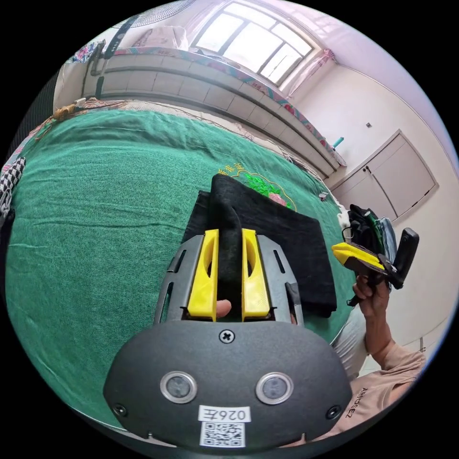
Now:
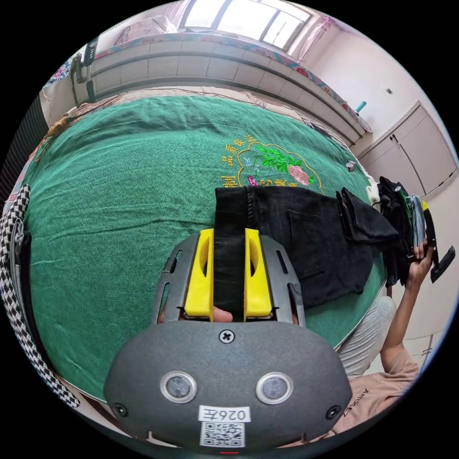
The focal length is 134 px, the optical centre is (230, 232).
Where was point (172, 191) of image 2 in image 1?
[171, 200]
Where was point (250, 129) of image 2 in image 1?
[239, 158]
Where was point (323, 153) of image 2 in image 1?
[299, 184]
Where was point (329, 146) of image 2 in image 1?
[304, 178]
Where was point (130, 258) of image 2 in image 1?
[124, 256]
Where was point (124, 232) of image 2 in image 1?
[120, 230]
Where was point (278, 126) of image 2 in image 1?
[262, 158]
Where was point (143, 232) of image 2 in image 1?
[140, 232]
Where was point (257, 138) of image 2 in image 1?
[245, 167]
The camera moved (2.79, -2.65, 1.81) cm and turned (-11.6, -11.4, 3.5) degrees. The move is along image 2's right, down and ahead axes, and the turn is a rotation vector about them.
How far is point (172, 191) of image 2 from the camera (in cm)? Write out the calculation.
Same point in image 1: (171, 200)
Lens distortion: too large to triangulate
Depth ≈ 18.3 cm
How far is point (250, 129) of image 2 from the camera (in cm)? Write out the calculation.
Same point in image 1: (239, 158)
Lens distortion: too large to triangulate
Depth ≈ 29.3 cm
